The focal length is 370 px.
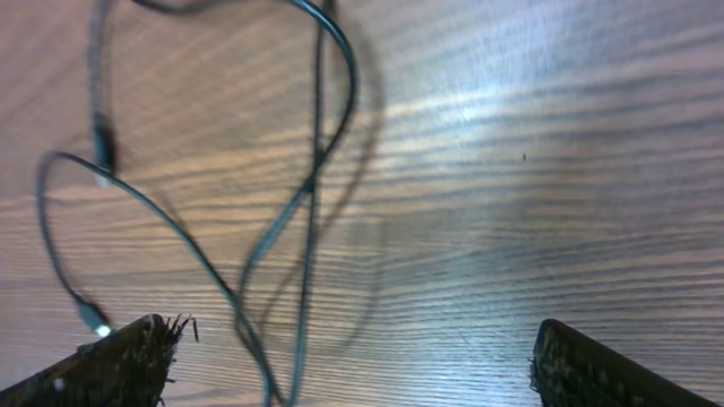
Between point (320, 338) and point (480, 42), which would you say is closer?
point (480, 42)

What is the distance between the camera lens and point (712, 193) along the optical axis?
0.134 metres

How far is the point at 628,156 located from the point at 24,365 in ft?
1.744

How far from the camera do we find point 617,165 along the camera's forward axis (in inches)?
5.65

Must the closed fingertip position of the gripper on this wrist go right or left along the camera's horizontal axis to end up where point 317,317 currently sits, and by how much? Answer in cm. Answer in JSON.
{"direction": "left", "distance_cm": 2.4}

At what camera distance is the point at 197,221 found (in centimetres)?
23.7

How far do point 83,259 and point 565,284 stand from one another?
13.48 inches

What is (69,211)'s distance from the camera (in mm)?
289

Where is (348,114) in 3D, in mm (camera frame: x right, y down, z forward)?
(-5, -43, 183)

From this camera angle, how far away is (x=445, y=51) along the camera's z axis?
0.160 metres

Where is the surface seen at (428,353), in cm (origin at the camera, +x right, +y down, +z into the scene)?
(3.6, 7.9, 19.2)

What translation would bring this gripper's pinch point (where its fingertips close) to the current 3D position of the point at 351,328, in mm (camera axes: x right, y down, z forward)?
(-4, 37, 112)

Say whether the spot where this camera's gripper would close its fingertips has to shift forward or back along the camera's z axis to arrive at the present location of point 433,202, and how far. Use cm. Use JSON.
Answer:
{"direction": "forward", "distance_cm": 8.0}

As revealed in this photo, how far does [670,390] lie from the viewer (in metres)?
0.062

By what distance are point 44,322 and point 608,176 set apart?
1.486 feet

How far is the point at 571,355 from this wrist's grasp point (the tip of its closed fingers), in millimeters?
50

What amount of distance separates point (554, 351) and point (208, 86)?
21.1 centimetres

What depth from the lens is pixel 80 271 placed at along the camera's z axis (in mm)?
299

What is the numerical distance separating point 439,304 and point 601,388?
0.113 metres

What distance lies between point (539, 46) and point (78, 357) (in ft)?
0.566

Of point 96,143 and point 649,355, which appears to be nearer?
point 649,355

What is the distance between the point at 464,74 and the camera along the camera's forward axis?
0.521 feet

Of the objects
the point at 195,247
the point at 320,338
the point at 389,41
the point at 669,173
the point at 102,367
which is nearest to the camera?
the point at 102,367

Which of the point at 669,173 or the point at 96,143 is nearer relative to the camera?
the point at 669,173

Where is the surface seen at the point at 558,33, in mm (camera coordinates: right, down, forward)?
(78, -66, 143)

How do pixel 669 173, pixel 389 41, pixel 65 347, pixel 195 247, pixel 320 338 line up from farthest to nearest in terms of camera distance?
pixel 65 347, pixel 195 247, pixel 320 338, pixel 389 41, pixel 669 173

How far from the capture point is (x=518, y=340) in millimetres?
172
